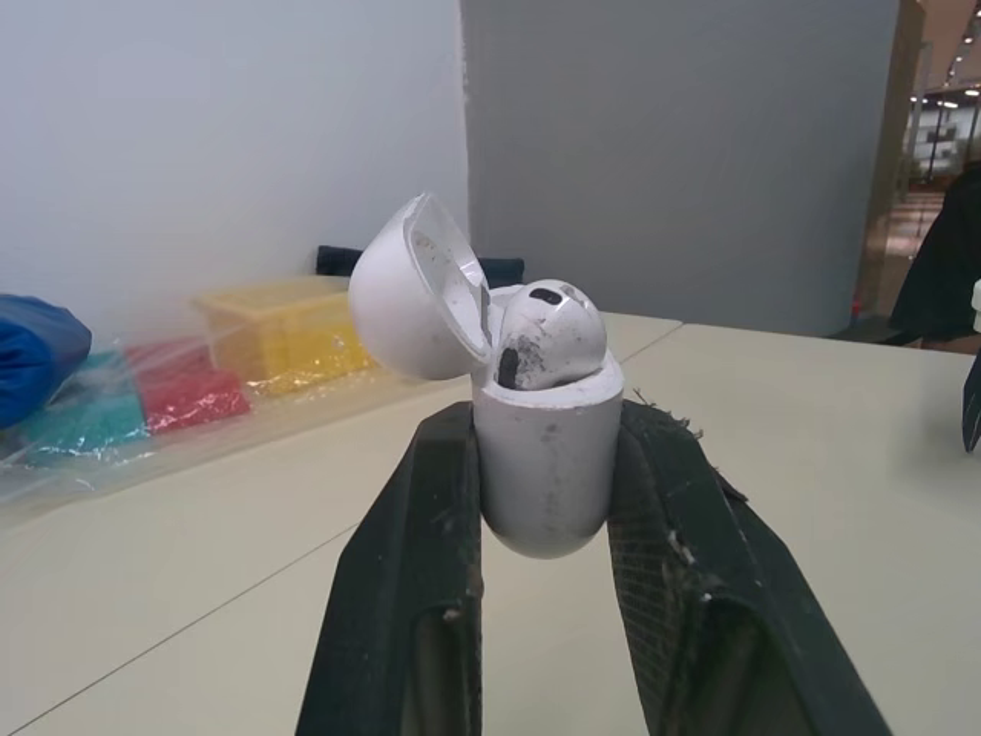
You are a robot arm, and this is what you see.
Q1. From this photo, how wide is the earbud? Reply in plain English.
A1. 1.4 cm wide.

